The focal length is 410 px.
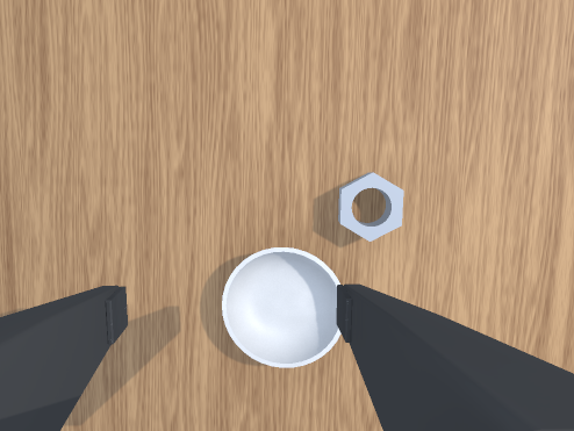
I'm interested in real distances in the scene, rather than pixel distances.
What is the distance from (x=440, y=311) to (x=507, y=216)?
0.08 meters

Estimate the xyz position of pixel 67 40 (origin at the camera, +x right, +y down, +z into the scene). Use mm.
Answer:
(-157, -125, 287)

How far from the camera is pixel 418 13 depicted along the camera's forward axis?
273 millimetres

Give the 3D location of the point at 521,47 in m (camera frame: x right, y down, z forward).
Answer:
(0.146, -0.106, 0.272)

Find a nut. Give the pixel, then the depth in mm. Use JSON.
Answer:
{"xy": [385, 220], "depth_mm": 270}

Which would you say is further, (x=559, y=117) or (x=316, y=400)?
(x=316, y=400)

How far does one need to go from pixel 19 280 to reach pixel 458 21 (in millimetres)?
364

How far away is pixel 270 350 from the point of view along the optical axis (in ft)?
0.94

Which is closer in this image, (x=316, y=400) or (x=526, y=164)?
(x=526, y=164)

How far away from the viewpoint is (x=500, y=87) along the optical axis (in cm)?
27.5

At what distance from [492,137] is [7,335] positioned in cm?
28.3

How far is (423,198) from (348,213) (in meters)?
0.06

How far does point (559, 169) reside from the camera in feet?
0.91

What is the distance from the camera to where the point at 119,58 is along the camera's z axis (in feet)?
0.94

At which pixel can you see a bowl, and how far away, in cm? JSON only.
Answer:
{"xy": [281, 307], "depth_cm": 29.3}

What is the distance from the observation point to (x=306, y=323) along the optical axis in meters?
0.29

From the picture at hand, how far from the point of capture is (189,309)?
0.30m

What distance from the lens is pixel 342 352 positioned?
29.8 cm
